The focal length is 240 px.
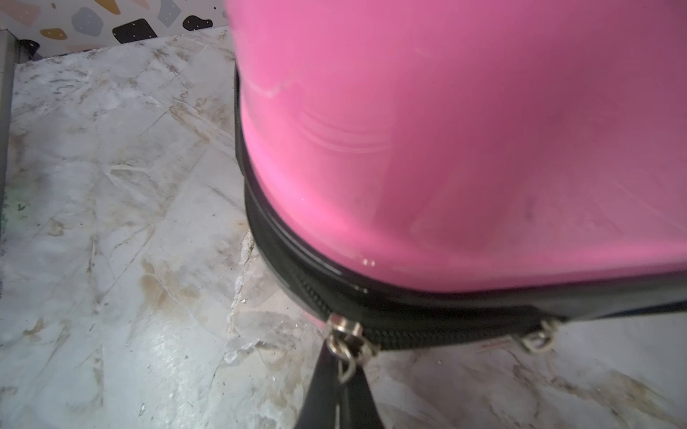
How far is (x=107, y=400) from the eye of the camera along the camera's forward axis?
15.5 cm

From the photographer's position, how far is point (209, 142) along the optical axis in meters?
0.268

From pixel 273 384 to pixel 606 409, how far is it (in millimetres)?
239

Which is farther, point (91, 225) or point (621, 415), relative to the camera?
point (91, 225)

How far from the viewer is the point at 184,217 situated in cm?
22.2

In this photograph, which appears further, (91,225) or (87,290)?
(91,225)

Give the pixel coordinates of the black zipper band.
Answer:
[297, 267]

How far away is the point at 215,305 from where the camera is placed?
18.7cm

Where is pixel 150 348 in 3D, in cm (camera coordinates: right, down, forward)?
(-13.4, 8.9, 17.1)

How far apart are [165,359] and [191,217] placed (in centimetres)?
10.7

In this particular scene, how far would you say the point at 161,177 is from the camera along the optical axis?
0.791 ft

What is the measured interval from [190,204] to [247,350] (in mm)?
137

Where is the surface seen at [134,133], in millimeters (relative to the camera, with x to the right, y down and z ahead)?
(-228, -84, 267)

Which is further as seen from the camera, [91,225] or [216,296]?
[91,225]

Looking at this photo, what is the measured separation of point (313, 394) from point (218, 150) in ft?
0.849

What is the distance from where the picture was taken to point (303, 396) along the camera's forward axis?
0.163m

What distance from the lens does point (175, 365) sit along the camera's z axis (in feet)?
0.548

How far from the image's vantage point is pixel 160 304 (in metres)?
0.185
